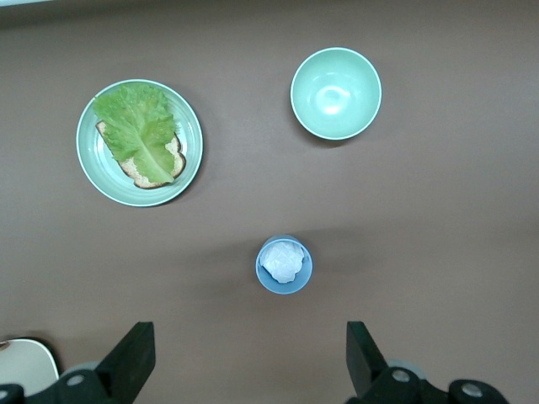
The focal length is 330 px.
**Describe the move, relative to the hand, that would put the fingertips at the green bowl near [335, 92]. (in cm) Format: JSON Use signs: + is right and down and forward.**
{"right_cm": 11.1, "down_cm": -21.2, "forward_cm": 37.8}

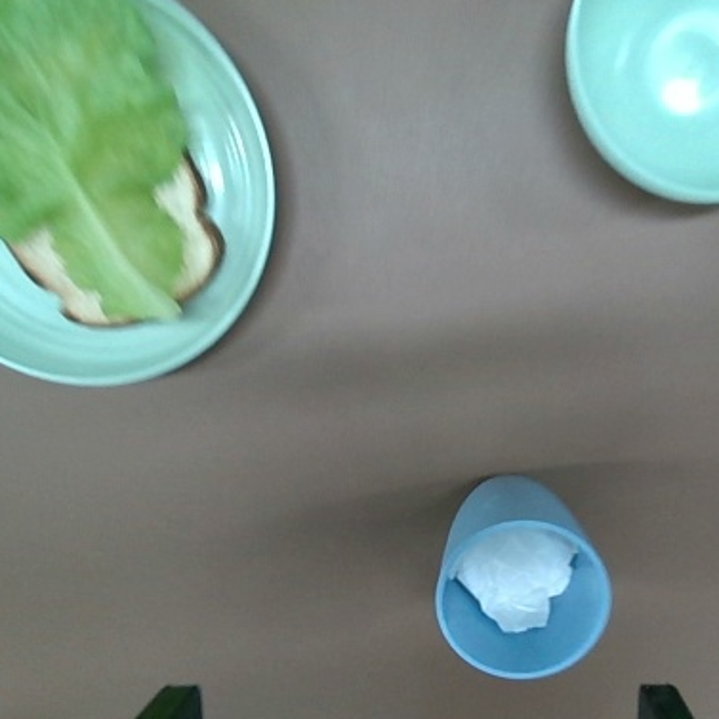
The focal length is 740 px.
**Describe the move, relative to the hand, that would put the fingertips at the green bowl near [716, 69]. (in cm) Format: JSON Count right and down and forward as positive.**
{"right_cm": 13.3, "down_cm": -21.9, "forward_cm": 22.1}

